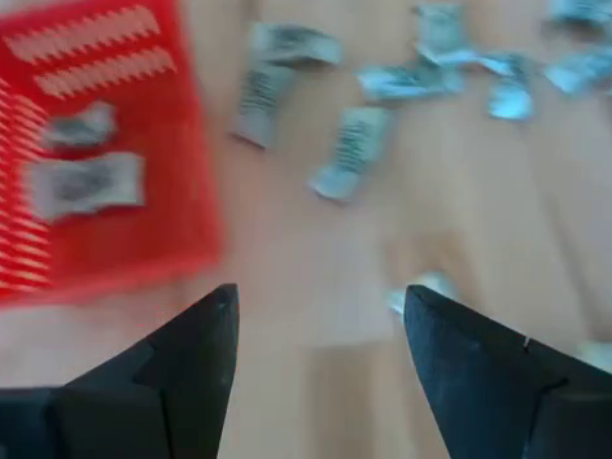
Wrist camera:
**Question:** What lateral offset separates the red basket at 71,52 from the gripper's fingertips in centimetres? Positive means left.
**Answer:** +12.6

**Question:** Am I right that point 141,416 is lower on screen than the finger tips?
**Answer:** yes

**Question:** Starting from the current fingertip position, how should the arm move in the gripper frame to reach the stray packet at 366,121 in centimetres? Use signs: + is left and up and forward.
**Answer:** (-3.3, +3.3, +13.8)

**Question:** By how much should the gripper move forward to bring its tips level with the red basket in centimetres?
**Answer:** 14.9

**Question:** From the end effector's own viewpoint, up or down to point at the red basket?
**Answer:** up

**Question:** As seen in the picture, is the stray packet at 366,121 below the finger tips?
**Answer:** no

